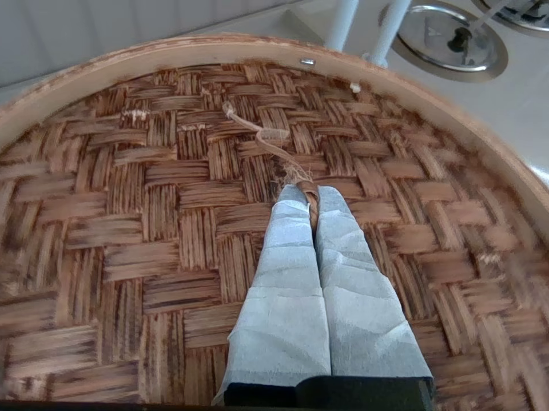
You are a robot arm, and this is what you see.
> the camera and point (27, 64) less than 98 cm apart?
Yes
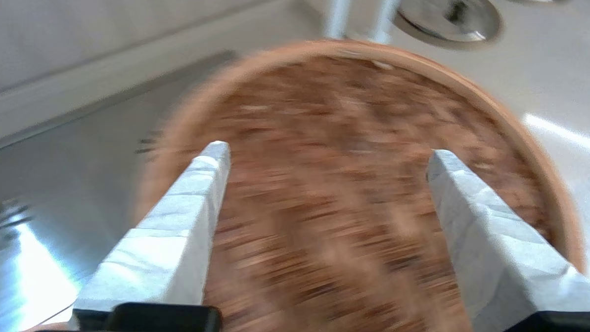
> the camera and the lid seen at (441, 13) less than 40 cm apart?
No
